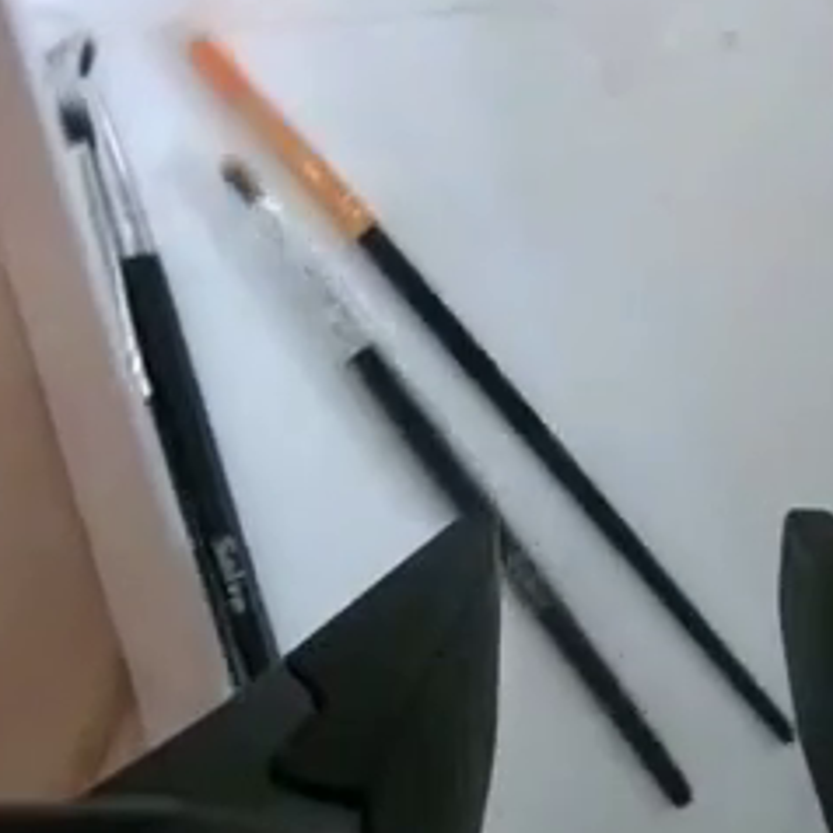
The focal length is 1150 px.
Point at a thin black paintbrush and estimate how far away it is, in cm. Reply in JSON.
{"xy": [404, 411], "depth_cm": 20.6}
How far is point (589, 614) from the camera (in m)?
0.22
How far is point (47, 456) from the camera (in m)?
0.18
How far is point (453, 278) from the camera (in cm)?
21.4
